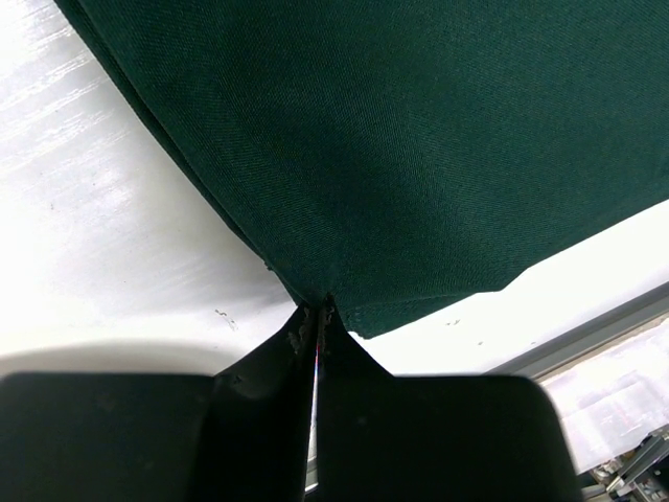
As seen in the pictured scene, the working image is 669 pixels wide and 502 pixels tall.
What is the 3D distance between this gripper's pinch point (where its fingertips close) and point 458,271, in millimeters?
60

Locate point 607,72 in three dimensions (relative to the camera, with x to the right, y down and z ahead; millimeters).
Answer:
(91, -61, 135)

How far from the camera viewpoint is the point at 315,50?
0.099 meters

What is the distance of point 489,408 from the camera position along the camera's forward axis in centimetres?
3.2

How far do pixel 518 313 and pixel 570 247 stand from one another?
0.055 metres

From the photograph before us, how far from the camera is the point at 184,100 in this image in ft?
0.319

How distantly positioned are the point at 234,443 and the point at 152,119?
0.082 meters

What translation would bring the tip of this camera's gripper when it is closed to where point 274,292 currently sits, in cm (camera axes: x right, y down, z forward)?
(-1.6, -0.3, 0.4)

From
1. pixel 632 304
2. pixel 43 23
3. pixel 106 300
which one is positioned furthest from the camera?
pixel 632 304

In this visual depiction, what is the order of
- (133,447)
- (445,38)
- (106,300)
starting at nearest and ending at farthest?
(133,447) < (445,38) < (106,300)

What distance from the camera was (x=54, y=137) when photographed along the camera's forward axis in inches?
3.71

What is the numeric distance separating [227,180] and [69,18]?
0.049 m

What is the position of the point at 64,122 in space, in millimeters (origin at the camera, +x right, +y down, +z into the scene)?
(-62, -30, 93)

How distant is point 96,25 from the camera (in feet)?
0.265

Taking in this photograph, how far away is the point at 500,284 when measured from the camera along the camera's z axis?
182mm

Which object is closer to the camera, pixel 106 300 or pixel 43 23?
pixel 43 23

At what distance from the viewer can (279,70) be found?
100 mm

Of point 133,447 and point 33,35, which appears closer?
point 133,447

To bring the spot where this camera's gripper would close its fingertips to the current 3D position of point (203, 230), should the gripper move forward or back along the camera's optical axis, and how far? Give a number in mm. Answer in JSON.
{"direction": "back", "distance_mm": 24}

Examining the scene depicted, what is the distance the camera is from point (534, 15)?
11.4 cm

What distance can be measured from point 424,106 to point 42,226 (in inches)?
4.36

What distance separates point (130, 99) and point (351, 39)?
5.4 cm

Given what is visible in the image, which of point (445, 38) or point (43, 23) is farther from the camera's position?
point (445, 38)

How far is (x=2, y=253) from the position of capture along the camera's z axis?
0.109 metres

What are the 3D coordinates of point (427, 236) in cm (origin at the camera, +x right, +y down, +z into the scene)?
(3.4, -0.7, 15.2)

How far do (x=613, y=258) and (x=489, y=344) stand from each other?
83 mm

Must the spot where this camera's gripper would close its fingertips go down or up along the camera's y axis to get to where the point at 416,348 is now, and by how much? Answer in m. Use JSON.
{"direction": "down", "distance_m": 0.034}
